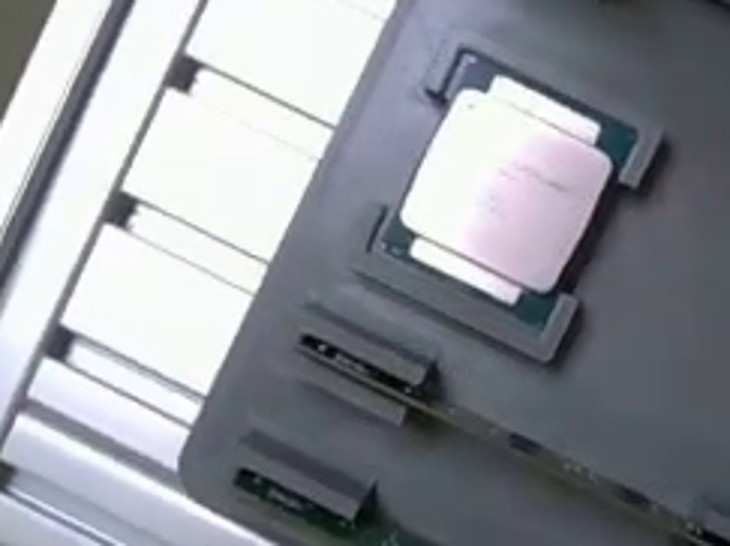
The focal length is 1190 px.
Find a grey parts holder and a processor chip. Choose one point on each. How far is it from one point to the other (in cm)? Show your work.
Grey parts holder: pixel (722, 388), depth ≈ 29.9 cm
Processor chip: pixel (506, 187), depth ≈ 28.5 cm
Difference across the image ≈ 7.4 cm
Depth difference = 29.9 − 28.5 = 1.4 cm
Distance = √(difference across the image² + depth difference²) = √(7.4² + 1.4²) = 7.5 cm
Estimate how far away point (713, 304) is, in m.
0.298
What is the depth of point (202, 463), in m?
0.311
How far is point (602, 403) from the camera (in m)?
0.301
